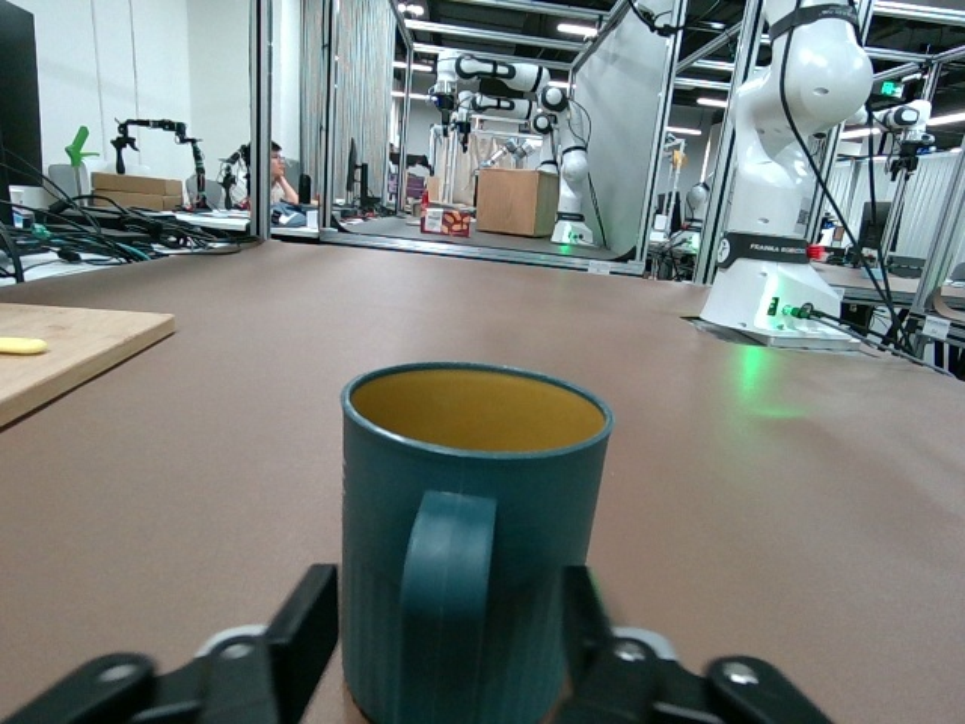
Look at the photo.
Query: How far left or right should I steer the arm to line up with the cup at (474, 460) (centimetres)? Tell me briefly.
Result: 0.7cm to the right, approximately.
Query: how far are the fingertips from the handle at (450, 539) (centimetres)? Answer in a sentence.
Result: It measures 4.7cm.
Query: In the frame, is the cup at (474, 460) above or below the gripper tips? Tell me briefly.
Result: In the frame, the cup at (474, 460) is above the gripper tips.
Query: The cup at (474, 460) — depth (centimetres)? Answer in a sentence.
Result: I'd estimate 13.3cm.
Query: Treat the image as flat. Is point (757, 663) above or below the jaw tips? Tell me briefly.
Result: In the image, point (757, 663) is below the jaw tips.
